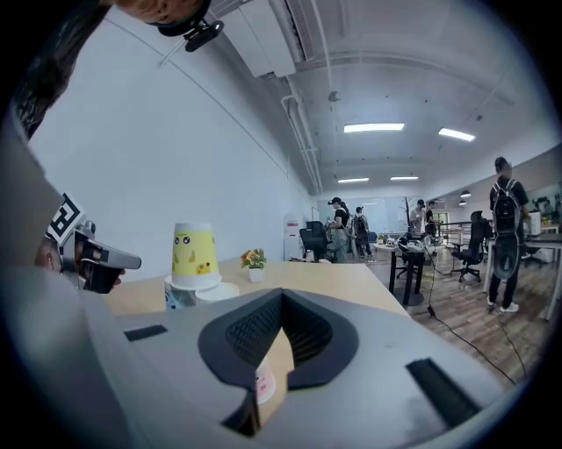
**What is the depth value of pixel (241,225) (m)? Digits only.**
1.312

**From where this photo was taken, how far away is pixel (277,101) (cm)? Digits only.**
213.4

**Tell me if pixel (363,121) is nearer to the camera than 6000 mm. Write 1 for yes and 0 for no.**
1

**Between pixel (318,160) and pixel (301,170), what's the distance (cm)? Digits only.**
103.8

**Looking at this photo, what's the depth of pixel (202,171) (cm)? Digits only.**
87.3

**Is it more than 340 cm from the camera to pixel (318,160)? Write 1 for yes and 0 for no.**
1

